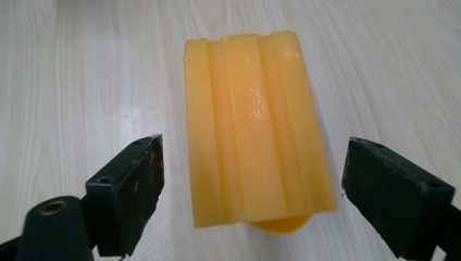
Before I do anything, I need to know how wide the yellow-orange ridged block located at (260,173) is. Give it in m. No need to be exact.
Close to 0.07 metres.
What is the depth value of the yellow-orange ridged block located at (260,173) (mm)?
The yellow-orange ridged block located at (260,173) sits about 119 millimetres away.
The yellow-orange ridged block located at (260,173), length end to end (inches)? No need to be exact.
Around 5 inches long.
